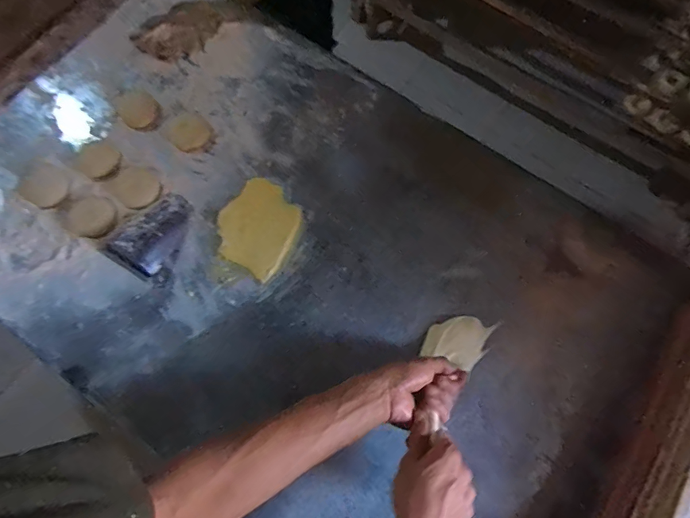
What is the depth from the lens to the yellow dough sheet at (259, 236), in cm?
62.2
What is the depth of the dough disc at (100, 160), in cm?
65.7
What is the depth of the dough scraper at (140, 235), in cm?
60.9
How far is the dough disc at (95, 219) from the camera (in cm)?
62.8
